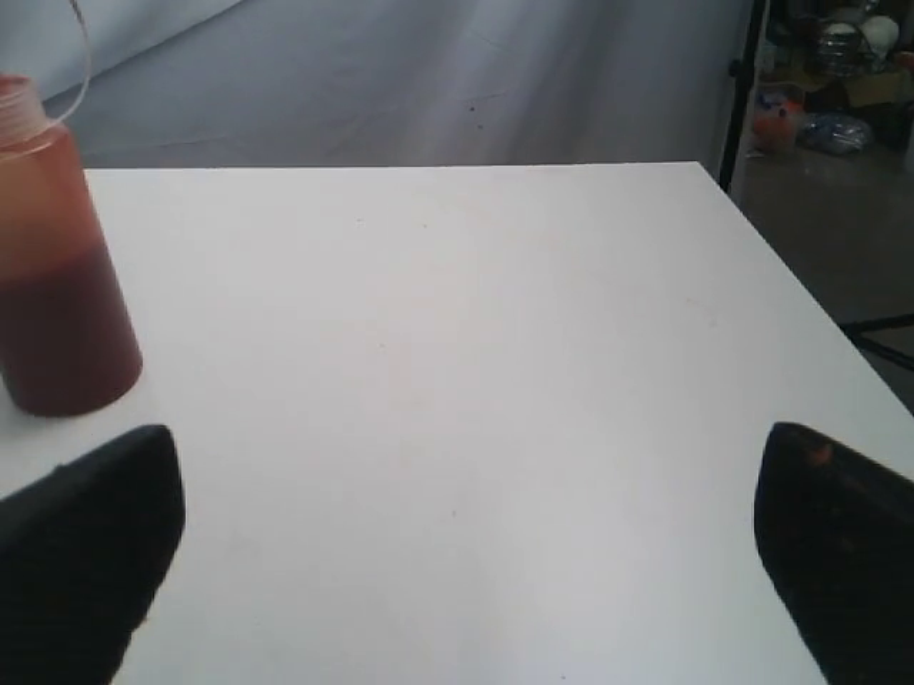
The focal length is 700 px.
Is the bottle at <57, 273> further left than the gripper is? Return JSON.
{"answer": true}
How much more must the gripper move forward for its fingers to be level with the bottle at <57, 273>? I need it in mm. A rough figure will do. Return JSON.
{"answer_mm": 238}
